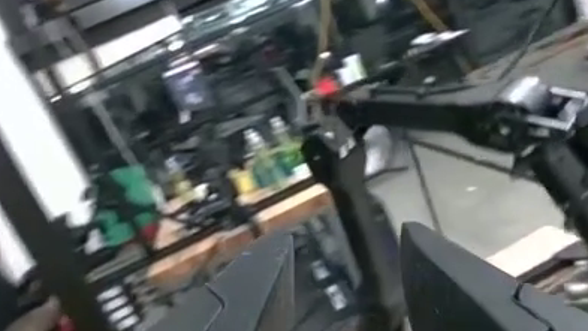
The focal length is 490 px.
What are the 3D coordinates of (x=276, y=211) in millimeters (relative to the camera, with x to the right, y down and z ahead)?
(-62, 164, 1741)

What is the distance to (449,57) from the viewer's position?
475.4 cm

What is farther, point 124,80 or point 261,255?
point 124,80

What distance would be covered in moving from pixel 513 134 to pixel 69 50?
5.128 metres

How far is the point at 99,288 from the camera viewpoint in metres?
1.740

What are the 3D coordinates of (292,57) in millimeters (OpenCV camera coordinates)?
(-11, -1095, 4951)

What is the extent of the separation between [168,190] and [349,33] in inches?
122.36

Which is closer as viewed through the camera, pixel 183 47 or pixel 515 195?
pixel 515 195

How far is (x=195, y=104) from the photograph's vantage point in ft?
10.788

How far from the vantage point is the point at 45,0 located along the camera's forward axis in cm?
456.4

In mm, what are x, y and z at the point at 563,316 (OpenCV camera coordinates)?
(36, 20, 64)

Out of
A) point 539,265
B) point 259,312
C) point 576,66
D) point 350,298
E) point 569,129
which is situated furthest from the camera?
point 576,66

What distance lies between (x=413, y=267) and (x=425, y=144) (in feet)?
14.533

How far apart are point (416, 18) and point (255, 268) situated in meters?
5.221

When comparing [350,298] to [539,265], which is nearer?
[539,265]

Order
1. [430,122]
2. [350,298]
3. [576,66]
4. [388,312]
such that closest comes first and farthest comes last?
[430,122], [388,312], [350,298], [576,66]

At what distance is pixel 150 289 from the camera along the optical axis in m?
1.743

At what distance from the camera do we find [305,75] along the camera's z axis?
4994 mm

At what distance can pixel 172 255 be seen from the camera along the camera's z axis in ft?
5.768

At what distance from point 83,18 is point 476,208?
412.9 cm

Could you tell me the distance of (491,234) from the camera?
2.605 m

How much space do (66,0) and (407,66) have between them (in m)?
3.367

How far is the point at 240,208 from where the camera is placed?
179.7cm
